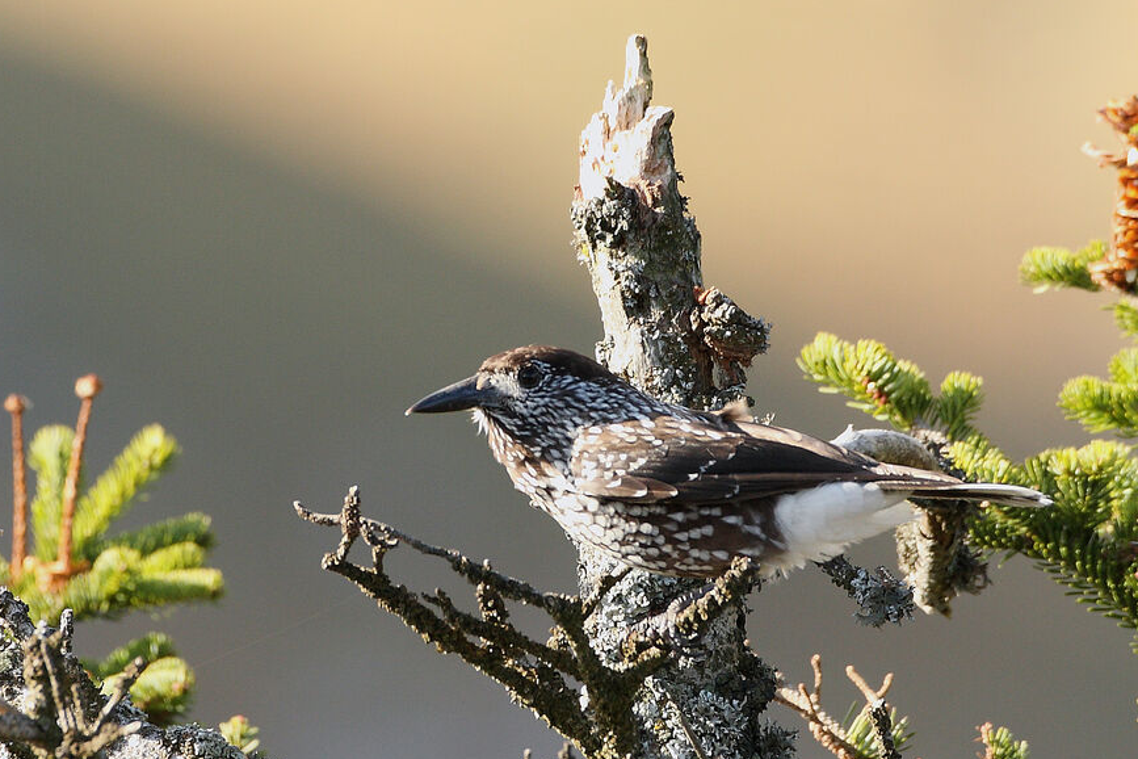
I'd like to know the distance between point 1133,365 and the bird seen at 685,470. Give it in cm. Format: JSON
Answer:
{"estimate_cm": 26.4}
From the camera, how far is point 621,470, in cm? Format: JSON
Answer:
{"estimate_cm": 93.1}
Find the distance between the bird and the camera. Give it in cm. Format: JSON
Answer:
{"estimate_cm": 93.7}
